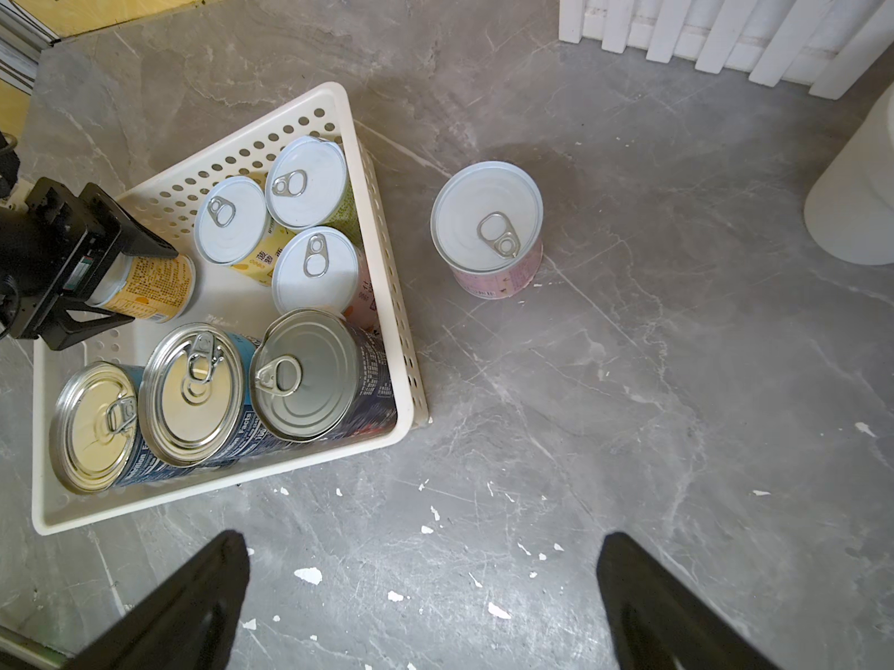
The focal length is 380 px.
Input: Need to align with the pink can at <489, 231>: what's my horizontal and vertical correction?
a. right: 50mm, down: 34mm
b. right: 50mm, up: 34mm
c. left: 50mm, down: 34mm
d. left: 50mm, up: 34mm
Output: b.
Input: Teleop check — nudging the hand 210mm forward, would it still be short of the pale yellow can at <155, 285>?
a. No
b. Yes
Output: b.
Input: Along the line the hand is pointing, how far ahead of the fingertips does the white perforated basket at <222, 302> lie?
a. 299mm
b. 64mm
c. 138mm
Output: a.
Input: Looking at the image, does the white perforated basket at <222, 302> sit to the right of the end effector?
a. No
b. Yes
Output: a.
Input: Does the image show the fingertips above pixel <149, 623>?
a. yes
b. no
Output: a.
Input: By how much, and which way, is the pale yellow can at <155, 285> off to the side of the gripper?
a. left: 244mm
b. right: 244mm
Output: a.
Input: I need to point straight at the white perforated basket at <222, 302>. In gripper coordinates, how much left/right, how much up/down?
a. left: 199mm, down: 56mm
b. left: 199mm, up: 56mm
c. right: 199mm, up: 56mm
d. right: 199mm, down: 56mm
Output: a.
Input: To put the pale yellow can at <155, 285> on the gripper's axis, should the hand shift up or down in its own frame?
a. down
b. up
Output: a.
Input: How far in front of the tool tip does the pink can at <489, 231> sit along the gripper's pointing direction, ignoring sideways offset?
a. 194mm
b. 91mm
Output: a.
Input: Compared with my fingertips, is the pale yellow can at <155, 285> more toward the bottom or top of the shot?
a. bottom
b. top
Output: b.
